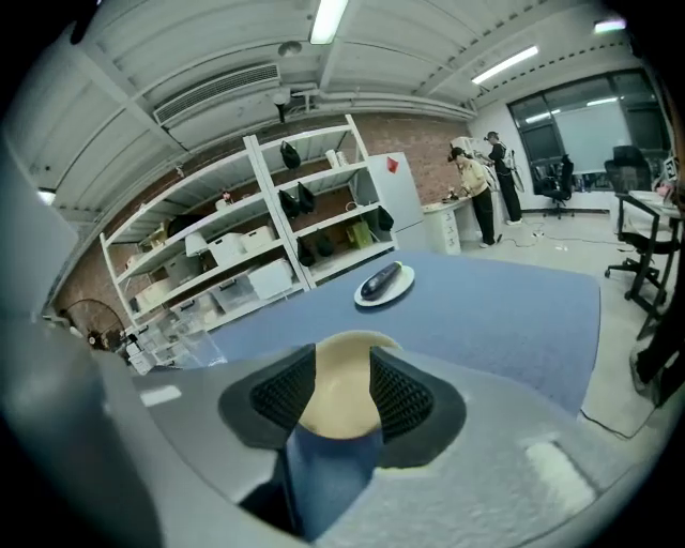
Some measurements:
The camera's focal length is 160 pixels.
**Where in the image do you see the small red tag, and how far from the camera (in m)?**
x=392, y=164, 1.5 m

**Of the two, point x=218, y=297 and point x=341, y=231, which one is farther back? Tell me briefly.**
Point x=341, y=231 sits farther back.

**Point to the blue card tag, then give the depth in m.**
I can't find the blue card tag in this picture.

**What's the depth of point x=247, y=336 in this frame in m? No need to be exact. Tell me briefly.**
Its depth is about 0.4 m.

